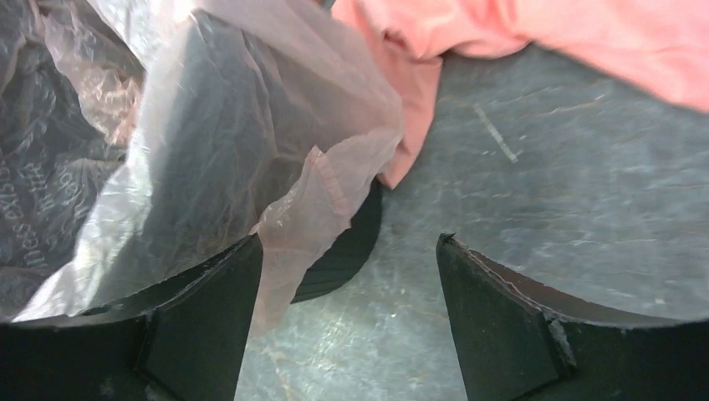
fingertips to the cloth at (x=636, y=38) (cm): 32
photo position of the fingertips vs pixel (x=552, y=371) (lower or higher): higher
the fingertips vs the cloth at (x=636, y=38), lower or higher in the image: lower
